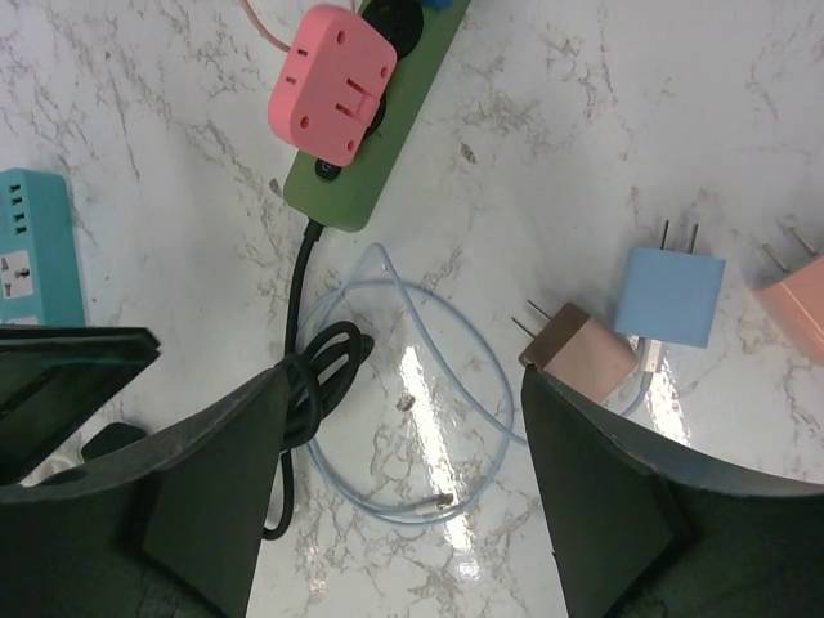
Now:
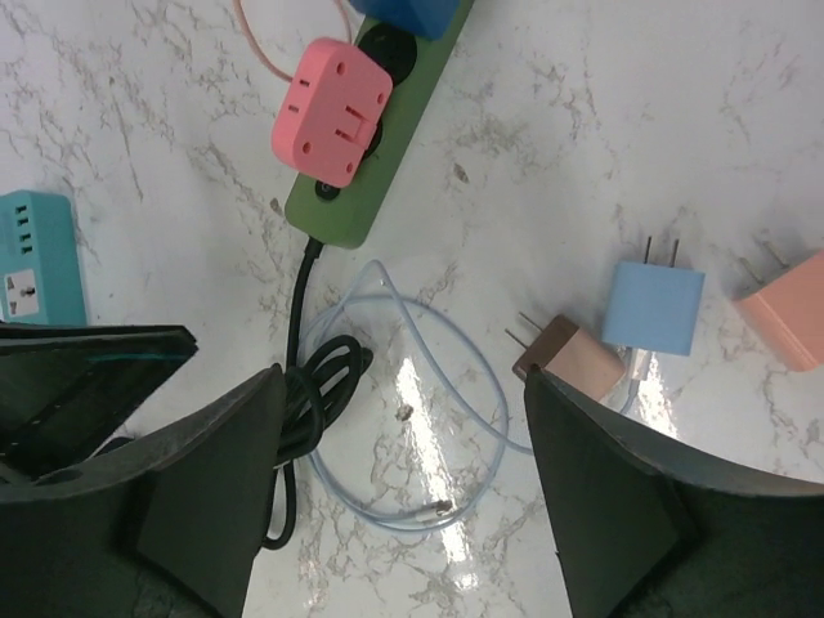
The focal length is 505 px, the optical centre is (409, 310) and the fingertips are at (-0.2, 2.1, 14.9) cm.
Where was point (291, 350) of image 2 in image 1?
[290, 337]
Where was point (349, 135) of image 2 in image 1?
[350, 110]
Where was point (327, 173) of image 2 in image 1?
[327, 150]
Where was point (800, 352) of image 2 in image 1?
out of view
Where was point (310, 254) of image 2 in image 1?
[310, 236]
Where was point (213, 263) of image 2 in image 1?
[210, 245]
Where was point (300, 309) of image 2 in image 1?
[299, 294]
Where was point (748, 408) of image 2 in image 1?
[767, 404]
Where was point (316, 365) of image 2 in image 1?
[314, 352]
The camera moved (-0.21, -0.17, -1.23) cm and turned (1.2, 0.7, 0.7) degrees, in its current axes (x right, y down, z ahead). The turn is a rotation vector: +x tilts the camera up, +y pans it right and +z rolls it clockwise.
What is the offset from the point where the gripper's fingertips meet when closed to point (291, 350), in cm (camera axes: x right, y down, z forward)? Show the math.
In image 1: (290, 337)
Lens distortion: small
Without the rotation = (290, 337) rotated by (-1.2, -0.7, -0.7) degrees = (284, 349)
Shift in x = 284 - 291 = -7 px, too small to triangulate
Depth ≈ 33.1 cm
Right of the camera = (x - centre x) · depth / focal length = (291 - 409) · 33.1 / 505 = -7.7 cm
Down from the camera = (y - centre y) · depth / focal length = (350 - 310) · 33.1 / 505 = 2.6 cm
Offset = (right, down, depth) - fingertips = (-7.7, 2.6, 33.1) - (-0.2, 2.1, 14.9) = (-7.5, 0.5, 18.2) cm
Is that point where the fingertips would close? no
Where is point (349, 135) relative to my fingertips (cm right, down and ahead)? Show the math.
In image 1: (350, 110)
Lens distortion: small
Without the rotation = (350, 110) rotated by (-1.2, -0.7, -0.7) degrees = (342, 123)
Shift in y = 123 - 135 = -12 px
Pixels from centre = 123 - 310 = -187 px
Depth = (focal length · move down - pixels from centre · move ahead) / shift = (505 · (-0.17) - (-187) · (-1.23)) / (-12) = (-85.85 - 230.01) / (-12) = -315.86 / (-12) = 26.3 cm
Right of the camera = (x - centre x) · depth / focal length = (349 - 409) · 26.3 / 505 = -3.1 cm
Down from the camera = (y - centre y) · depth / focal length = (135 - 310) · 26.3 / 505 = -9.1 cm
Offset = (right, down, depth) - fingertips = (-3.1, -9.1, 26.3) - (-0.2, 2.1, 14.9) = (-2.9, -11.2, 11.4) cm
Is that point where the fingertips would close? no
